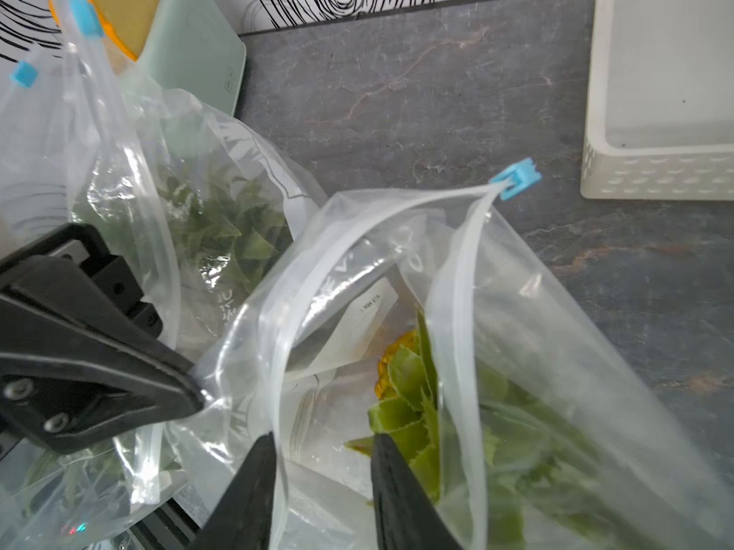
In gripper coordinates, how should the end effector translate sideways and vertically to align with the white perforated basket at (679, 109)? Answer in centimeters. Right 31.5 cm, up 8.8 cm.
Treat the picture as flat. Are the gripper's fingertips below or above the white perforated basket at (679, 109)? Below.
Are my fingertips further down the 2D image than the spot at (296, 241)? Yes.
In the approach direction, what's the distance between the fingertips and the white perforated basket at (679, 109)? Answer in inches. 9.7 in.
